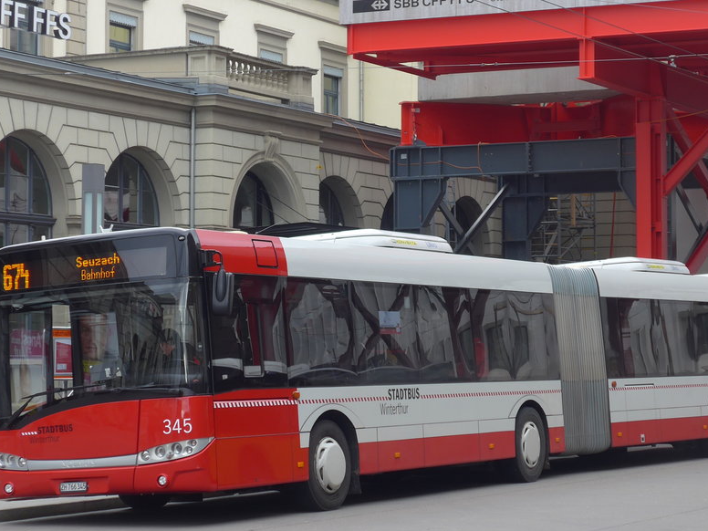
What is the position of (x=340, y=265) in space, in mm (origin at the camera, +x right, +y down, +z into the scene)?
(-139, 5, 16198)

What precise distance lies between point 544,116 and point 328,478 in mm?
25835

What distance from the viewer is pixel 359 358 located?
16229 mm

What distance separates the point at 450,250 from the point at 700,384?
21.2 ft

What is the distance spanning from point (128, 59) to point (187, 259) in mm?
23576

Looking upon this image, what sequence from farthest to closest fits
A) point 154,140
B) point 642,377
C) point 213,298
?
point 154,140 → point 642,377 → point 213,298

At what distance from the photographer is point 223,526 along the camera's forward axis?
1425 centimetres

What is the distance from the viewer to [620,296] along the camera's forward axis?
2165cm

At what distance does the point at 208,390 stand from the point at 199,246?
1354 mm

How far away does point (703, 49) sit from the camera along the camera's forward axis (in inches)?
1287

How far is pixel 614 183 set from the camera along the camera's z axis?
37.5 meters

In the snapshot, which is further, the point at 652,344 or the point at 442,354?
the point at 652,344

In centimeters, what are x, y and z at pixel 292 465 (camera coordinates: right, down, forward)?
(-60, 196, 1502)

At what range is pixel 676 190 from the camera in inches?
1412

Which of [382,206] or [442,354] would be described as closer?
[442,354]

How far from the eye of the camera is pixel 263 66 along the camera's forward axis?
3863cm

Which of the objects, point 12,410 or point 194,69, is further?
point 194,69

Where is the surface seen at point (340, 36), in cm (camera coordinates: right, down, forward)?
(-42, -722, 4808)

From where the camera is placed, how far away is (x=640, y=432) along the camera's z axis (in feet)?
70.6

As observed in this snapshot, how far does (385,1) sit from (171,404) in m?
19.5

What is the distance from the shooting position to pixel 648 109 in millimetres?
33423

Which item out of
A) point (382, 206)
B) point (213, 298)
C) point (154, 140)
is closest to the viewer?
point (213, 298)

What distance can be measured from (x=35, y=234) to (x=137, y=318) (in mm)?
20047
